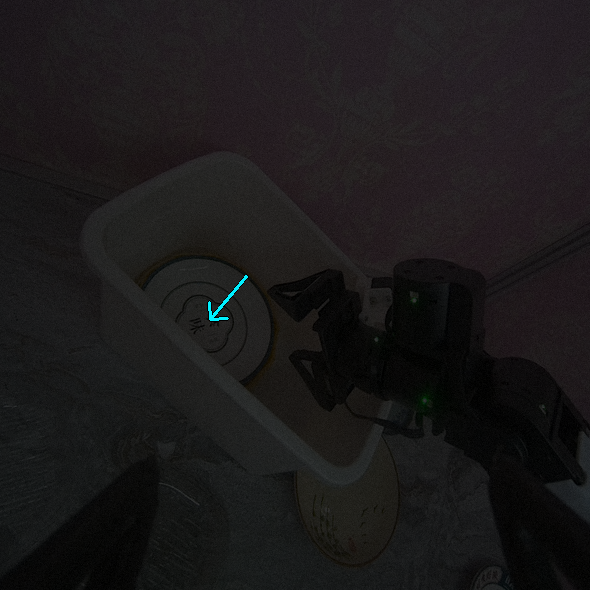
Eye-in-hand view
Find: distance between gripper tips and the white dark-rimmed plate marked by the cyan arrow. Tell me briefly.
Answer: 39.8 centimetres, roughly.
